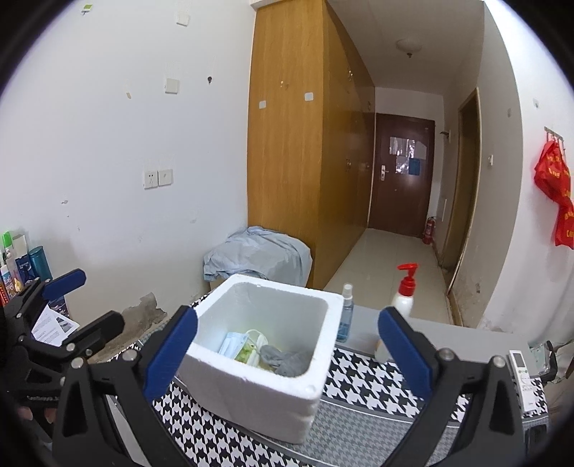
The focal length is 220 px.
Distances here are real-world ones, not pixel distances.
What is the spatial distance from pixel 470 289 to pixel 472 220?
2.083 ft

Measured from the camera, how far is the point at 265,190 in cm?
157.9

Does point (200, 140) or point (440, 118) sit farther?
point (440, 118)

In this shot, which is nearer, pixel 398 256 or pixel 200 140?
pixel 200 140

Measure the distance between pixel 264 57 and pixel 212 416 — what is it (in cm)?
191.1

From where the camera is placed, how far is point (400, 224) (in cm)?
343.6

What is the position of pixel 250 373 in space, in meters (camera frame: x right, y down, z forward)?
(-0.033, 0.117, 0.175)

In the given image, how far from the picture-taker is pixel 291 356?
1.063 ft

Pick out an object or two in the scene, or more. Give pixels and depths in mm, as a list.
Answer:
- grey cloth (285, 361): 308 mm
- foam box (316, 309): 298 mm

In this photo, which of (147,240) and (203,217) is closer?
(147,240)

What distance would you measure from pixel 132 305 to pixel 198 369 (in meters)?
1.09

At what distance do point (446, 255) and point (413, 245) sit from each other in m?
0.77

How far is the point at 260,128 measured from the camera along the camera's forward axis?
4.676 ft

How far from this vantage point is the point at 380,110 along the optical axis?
297.3 cm

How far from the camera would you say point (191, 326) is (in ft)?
0.33

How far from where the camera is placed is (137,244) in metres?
0.94

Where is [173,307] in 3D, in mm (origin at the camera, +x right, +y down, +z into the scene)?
(-721, 397, 1215)

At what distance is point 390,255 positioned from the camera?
2.66 meters
